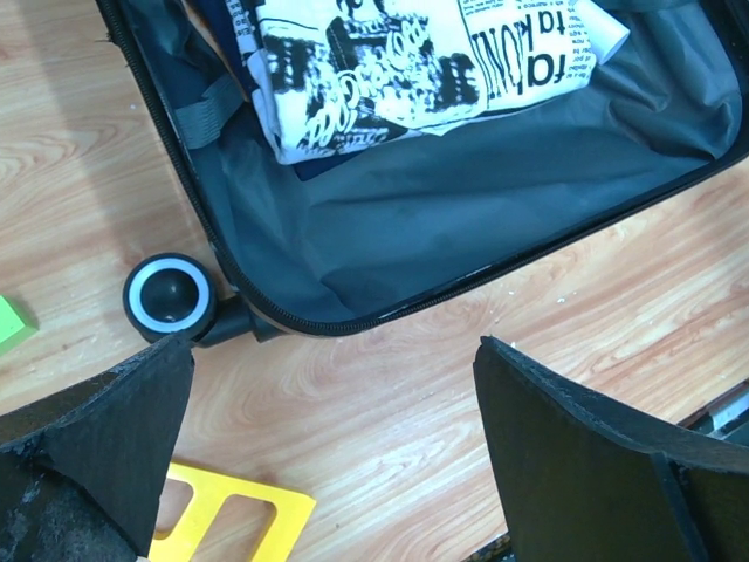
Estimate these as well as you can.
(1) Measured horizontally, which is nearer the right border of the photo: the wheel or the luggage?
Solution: The luggage
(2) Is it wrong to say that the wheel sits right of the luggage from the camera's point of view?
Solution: Yes
